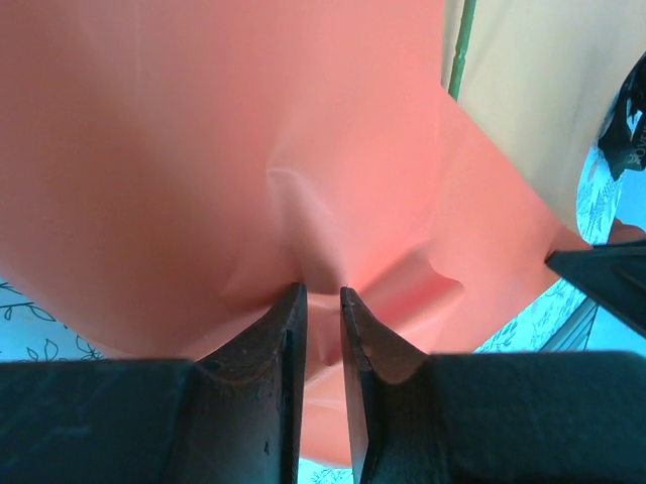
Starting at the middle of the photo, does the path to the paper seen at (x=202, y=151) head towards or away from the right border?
away from
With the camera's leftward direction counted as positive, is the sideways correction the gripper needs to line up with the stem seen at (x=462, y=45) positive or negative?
negative
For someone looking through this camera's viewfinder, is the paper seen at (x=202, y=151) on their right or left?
left
